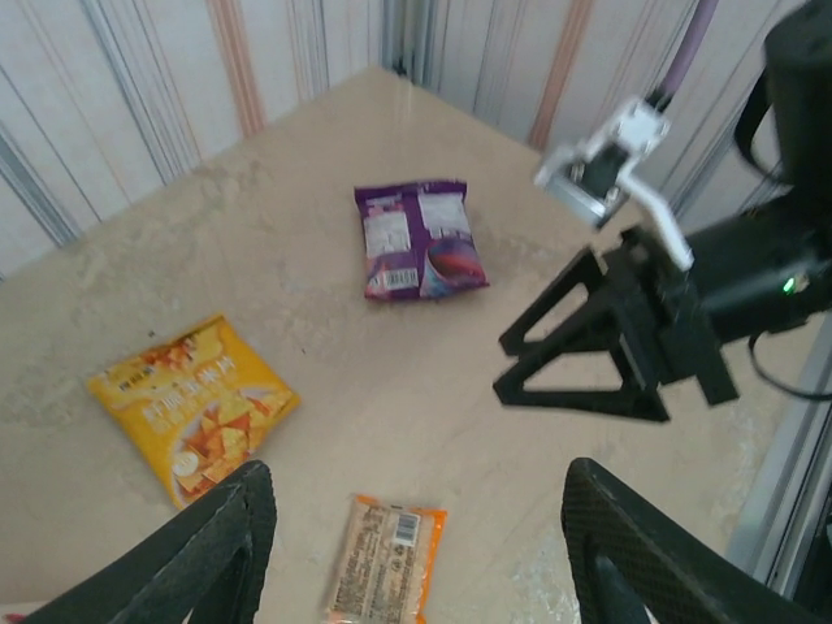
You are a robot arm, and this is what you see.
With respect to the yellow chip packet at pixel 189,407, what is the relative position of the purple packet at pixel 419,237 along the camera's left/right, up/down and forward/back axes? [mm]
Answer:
Right by 207mm, up by 167mm, forward by 105mm
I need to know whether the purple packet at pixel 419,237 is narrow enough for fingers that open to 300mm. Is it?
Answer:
Yes
